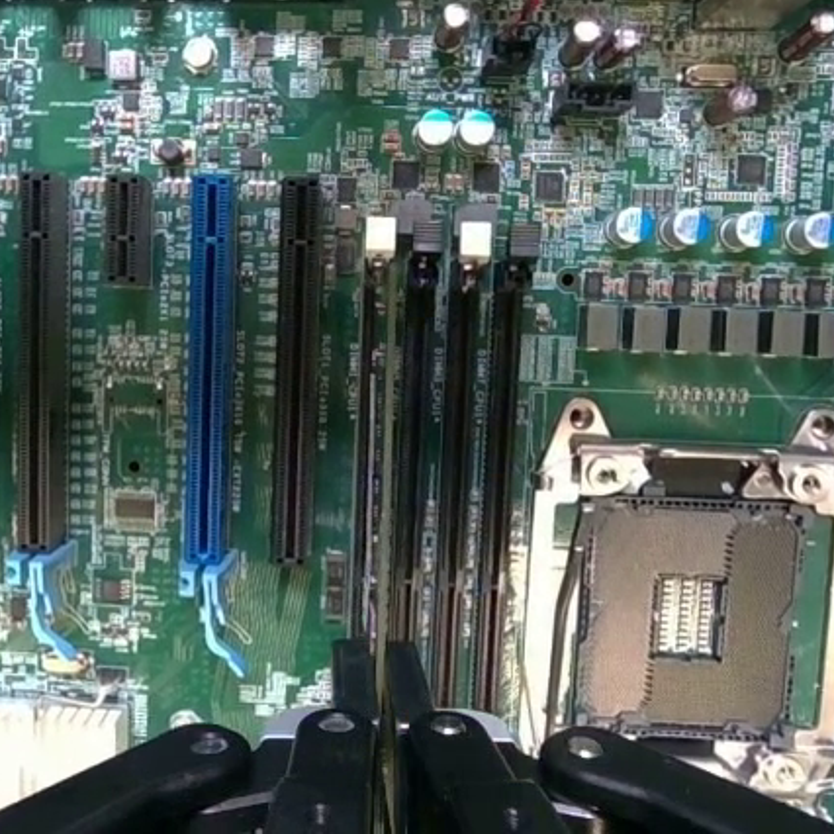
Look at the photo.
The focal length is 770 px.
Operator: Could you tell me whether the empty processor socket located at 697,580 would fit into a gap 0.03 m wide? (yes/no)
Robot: No.
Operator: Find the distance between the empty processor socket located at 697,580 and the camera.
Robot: 185 mm.
